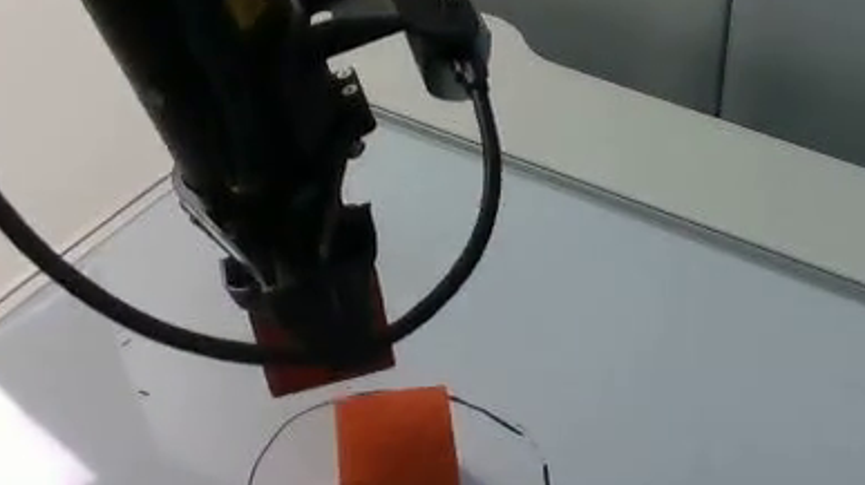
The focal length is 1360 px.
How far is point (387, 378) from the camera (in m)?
0.666
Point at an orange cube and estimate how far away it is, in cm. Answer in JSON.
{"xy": [396, 457], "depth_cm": 55.7}
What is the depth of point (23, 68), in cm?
88.1
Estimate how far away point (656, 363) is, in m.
0.682
